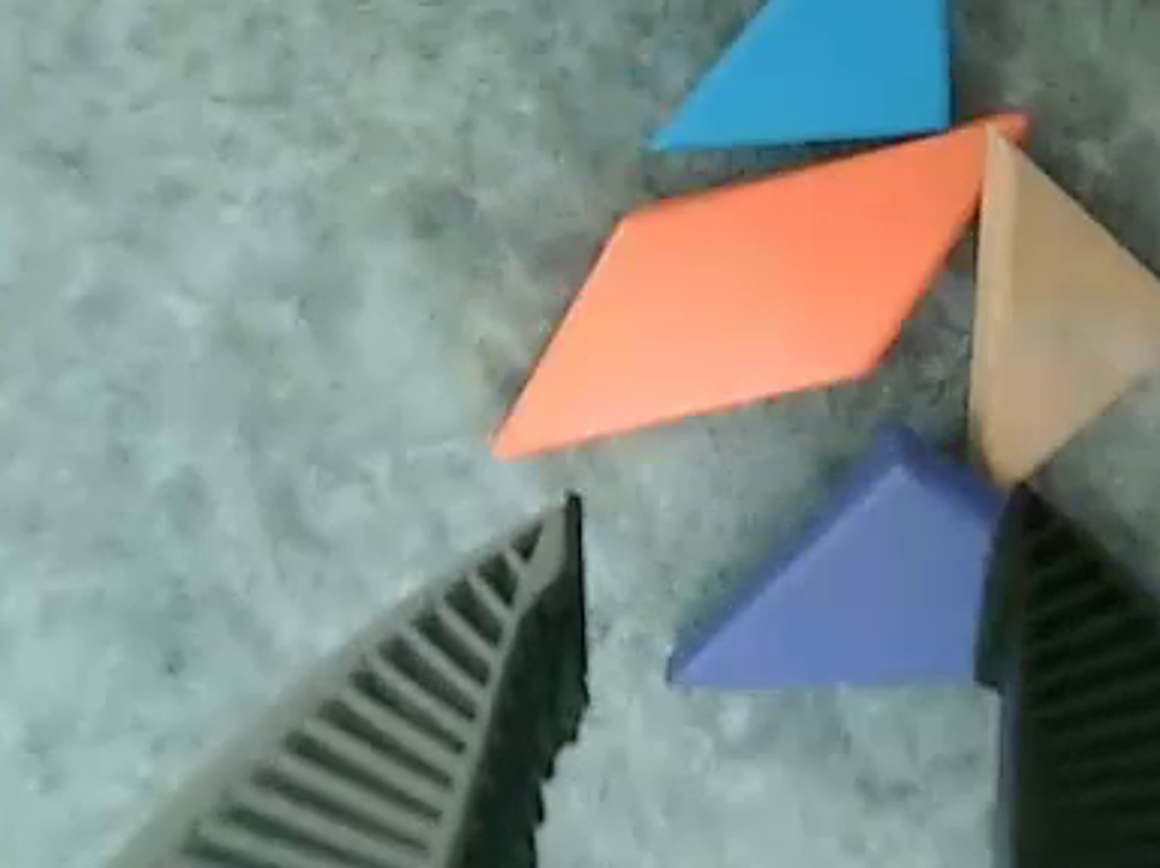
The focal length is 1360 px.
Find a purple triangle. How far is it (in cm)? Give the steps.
Location: (869, 601)
Edges: (788, 543), (935, 682)
Span in the image = √((935 − 788)² + (682 − 543)²) = 202 px
True span ≈ 2.6 cm
Depth = focal length × true span ÷ span in the image = 1360 × 2.6 ÷ 202 = 17.5 cm
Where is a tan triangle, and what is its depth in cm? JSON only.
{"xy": [1077, 320], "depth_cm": 16.1}
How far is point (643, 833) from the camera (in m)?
0.194
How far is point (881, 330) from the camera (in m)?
0.165
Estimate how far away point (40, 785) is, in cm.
20.5
